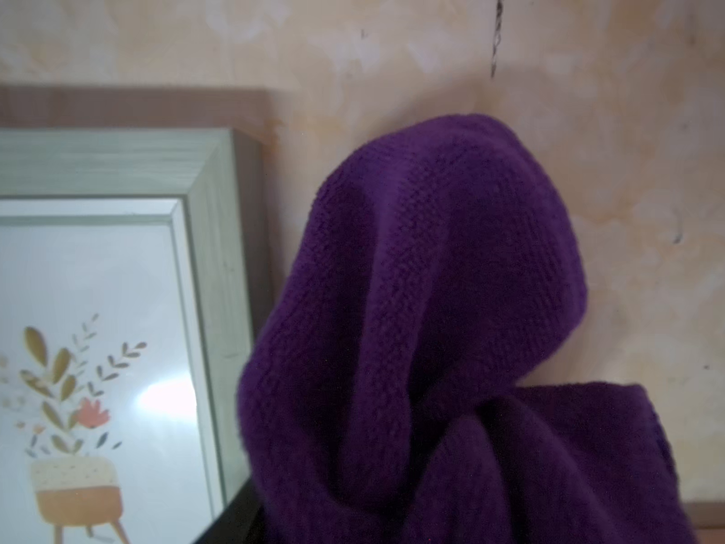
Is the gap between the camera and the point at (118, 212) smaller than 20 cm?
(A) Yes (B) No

A

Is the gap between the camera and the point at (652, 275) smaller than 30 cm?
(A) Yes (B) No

A

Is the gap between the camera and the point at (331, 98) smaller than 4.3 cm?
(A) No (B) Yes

A

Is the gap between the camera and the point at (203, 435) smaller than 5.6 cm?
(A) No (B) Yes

A

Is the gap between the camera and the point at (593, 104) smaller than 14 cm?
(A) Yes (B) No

A

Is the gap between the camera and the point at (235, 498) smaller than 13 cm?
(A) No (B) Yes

B

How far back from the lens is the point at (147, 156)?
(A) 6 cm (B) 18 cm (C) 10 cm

C

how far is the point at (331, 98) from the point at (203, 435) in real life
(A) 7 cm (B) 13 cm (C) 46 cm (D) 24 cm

B

